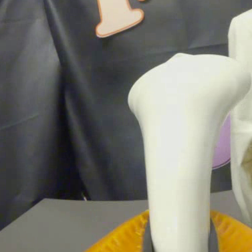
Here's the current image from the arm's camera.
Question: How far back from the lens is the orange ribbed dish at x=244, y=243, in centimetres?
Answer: 7.9

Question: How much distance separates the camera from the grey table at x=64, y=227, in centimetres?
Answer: 40.6

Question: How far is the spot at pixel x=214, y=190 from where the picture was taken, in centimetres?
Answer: 65.4

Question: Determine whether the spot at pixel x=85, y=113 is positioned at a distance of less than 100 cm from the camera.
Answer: yes

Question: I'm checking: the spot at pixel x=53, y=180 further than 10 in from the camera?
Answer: yes

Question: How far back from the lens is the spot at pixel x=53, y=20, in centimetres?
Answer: 65.4

